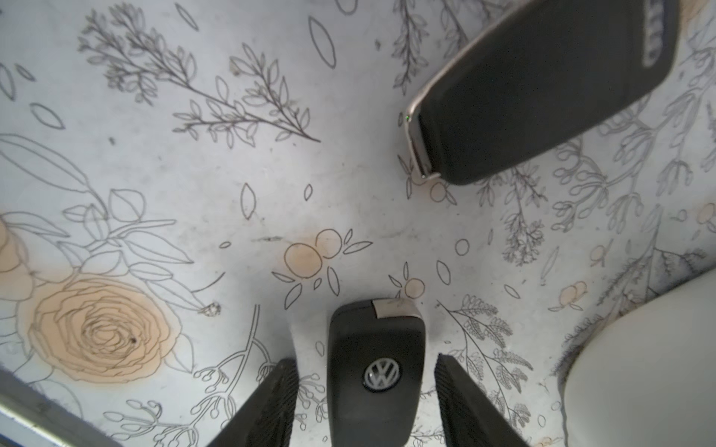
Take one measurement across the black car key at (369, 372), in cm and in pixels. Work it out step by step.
Real span ≈ 3.4 cm
Edges: (327, 372), (422, 372)
Span in pixels = 422 − 327 = 95 px
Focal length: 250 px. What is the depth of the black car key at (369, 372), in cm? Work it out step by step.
Depth = focal length × real span / span in pixels = 250 × 3.4 / 95 = 8.9 cm
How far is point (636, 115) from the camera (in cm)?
9.0
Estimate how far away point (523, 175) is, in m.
0.090
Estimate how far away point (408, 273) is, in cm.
9.4
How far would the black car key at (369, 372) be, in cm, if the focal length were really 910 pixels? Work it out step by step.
Depth = focal length × real span / span in pixels = 910 × 3.4 / 95 = 32.6 cm
